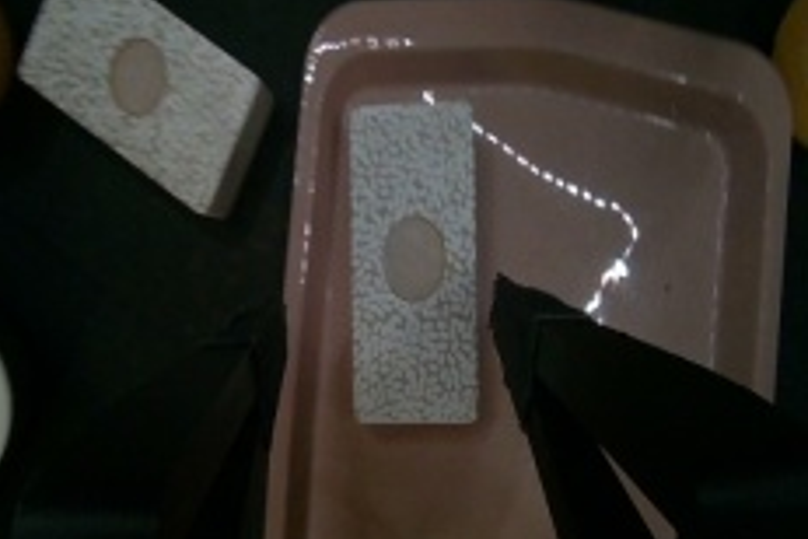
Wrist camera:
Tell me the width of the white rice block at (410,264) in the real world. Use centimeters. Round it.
3 centimeters
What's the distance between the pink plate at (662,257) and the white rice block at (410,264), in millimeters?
81 millimeters
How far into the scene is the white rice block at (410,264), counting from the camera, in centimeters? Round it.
16 centimeters
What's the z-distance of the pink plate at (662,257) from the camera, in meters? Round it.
0.17 meters
